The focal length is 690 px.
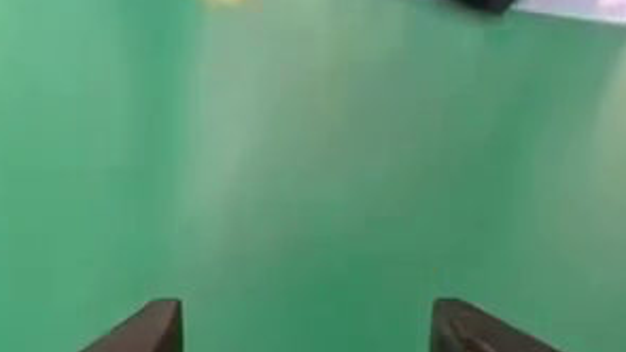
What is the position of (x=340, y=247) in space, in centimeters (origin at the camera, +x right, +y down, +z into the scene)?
(1.0, 2.8, 27.2)

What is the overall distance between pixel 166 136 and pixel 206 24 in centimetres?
9.4

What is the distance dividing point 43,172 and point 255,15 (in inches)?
6.49

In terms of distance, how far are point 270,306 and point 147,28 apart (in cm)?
17.9

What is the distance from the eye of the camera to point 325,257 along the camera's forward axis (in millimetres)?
266

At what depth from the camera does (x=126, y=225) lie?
0.838ft

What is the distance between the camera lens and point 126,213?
10.23 inches

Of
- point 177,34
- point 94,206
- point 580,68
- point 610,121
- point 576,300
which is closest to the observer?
point 94,206

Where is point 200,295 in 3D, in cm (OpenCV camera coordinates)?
(-4.0, 4.2, 23.9)

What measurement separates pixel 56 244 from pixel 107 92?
9.3 cm

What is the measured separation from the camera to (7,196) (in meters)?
0.253

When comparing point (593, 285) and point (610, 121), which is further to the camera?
point (610, 121)

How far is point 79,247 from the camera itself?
0.243m

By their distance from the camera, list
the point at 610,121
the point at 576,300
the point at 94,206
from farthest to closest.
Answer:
the point at 610,121
the point at 576,300
the point at 94,206

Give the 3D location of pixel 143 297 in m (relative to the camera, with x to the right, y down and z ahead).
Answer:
(-0.059, 0.042, 0.233)

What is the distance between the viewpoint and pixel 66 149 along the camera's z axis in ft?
0.911

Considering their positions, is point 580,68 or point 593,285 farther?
point 580,68

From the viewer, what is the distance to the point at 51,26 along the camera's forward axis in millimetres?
337

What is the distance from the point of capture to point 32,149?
0.896 feet

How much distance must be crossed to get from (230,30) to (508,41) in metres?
0.168

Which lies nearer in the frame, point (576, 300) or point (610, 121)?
point (576, 300)

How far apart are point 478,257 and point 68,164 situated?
0.558 feet

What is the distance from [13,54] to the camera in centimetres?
31.4
